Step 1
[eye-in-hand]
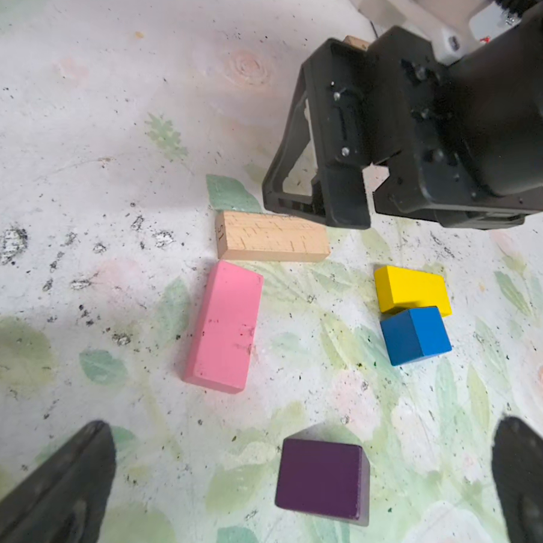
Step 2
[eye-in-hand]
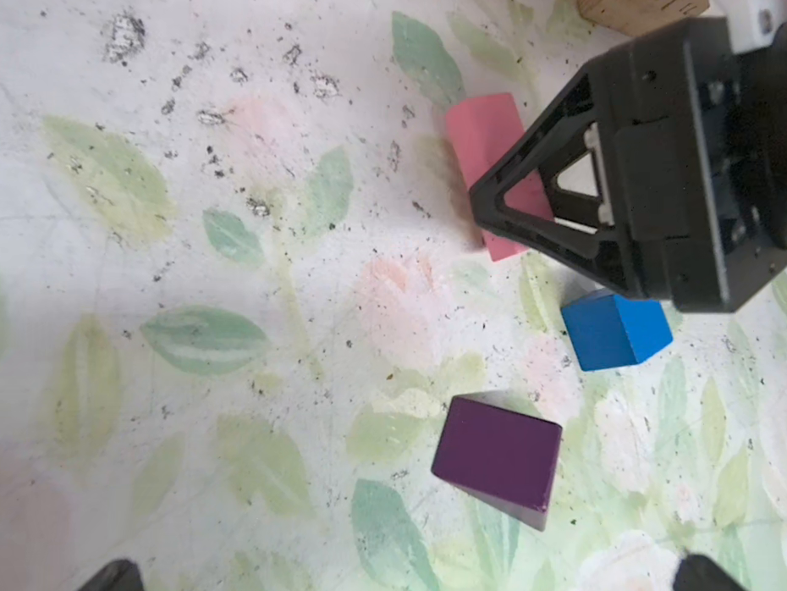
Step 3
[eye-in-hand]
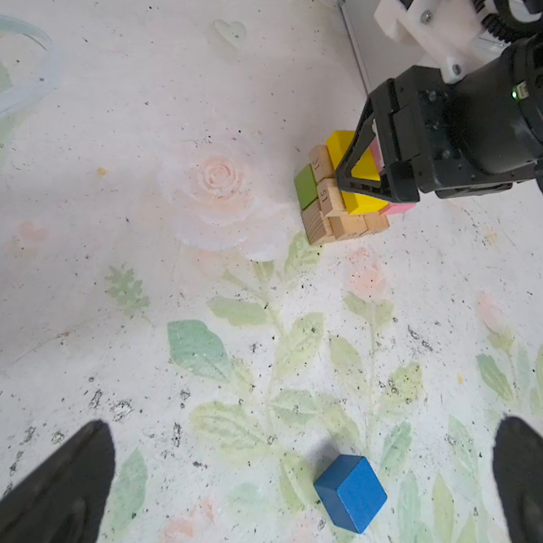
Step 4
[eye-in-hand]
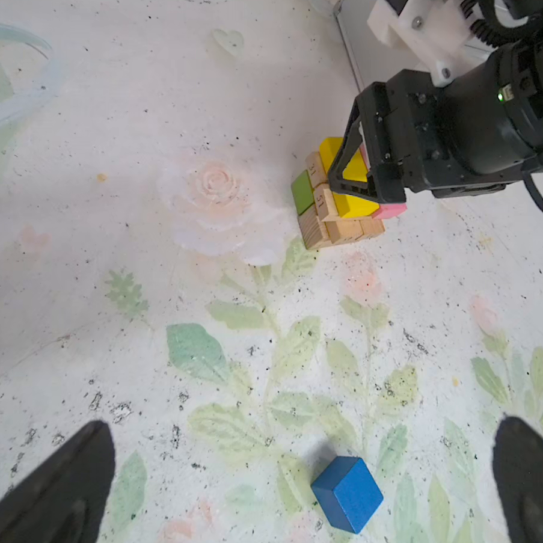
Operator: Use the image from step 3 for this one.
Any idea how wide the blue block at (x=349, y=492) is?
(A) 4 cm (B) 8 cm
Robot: A
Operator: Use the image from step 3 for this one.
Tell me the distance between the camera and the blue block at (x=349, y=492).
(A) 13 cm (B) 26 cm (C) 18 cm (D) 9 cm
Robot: B
